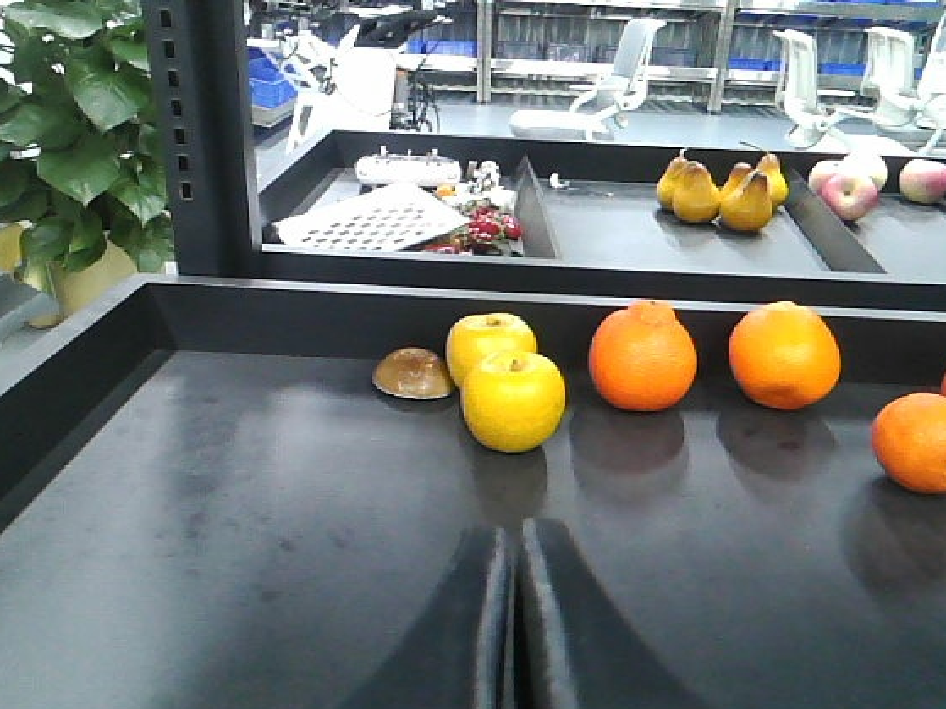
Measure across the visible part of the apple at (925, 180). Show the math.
Real size ≈ 7.5 cm
Opposite edges: (925, 159), (925, 203)
Size in pixels = 203 − 159 = 44 px
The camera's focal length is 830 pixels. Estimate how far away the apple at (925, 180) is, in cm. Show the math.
Depth = focal length × real size ÷ size in pixels = 830 × 7.5 ÷ 44 = 141.5 cm
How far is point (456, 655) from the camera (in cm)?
8.1
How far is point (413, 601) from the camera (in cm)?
51.1
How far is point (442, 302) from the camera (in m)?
0.798
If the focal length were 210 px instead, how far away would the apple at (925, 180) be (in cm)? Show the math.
Depth = focal length × real size ÷ size in pixels = 210 × 7.5 ÷ 44 = 35.8 cm
